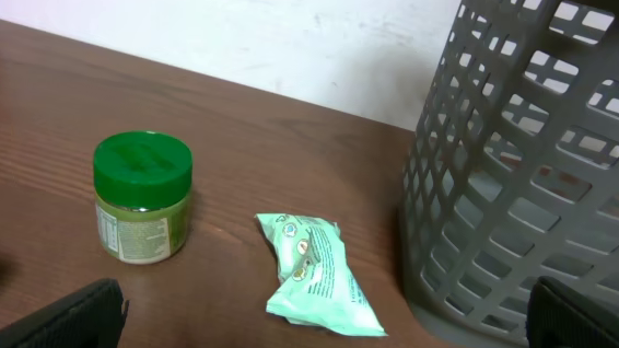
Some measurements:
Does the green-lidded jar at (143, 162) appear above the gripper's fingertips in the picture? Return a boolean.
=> True
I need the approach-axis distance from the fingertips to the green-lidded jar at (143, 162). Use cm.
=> 15.1 centimetres
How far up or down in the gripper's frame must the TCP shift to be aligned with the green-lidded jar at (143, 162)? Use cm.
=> 2.7 centimetres down
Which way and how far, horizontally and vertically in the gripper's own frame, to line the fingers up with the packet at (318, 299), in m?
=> 0.017 metres to the right and 0.109 metres down
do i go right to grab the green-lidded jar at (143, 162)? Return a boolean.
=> False
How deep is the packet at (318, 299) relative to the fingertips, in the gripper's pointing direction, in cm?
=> 10.8 centimetres
